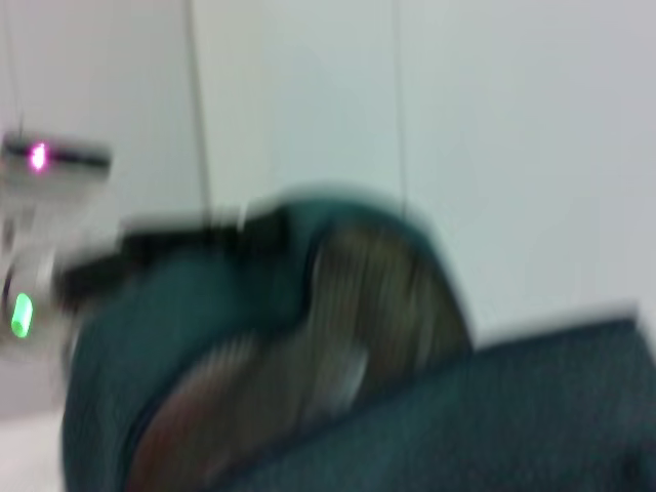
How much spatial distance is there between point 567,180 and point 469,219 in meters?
0.13

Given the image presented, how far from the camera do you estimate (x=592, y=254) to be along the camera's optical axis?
0.53 m

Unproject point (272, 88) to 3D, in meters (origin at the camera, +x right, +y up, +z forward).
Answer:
(-0.102, 0.260, 1.014)

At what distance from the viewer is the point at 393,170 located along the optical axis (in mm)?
760

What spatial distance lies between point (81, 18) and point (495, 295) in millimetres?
1086

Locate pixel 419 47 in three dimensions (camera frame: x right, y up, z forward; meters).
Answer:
(0.093, 0.221, 0.688)

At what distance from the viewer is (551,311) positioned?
1.885ft

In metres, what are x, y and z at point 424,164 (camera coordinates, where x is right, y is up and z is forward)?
(0.102, 0.095, 0.706)

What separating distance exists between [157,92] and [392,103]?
31.14 inches

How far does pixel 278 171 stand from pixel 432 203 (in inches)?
15.73

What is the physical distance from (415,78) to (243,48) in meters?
0.50

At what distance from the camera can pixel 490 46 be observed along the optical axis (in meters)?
0.60

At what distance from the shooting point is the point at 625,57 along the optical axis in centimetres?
48.3

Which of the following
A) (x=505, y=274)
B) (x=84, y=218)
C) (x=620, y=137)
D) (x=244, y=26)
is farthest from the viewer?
(x=84, y=218)

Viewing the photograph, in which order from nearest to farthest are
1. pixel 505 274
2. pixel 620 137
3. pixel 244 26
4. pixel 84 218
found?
pixel 620 137 → pixel 505 274 → pixel 244 26 → pixel 84 218

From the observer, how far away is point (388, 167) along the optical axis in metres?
0.77

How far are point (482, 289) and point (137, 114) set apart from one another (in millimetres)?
976

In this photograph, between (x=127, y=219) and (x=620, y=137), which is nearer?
(x=620, y=137)

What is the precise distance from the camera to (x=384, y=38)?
739 millimetres

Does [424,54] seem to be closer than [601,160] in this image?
No

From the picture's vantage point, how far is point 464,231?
66.3 centimetres

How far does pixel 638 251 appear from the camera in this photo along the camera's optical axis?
19.40 inches
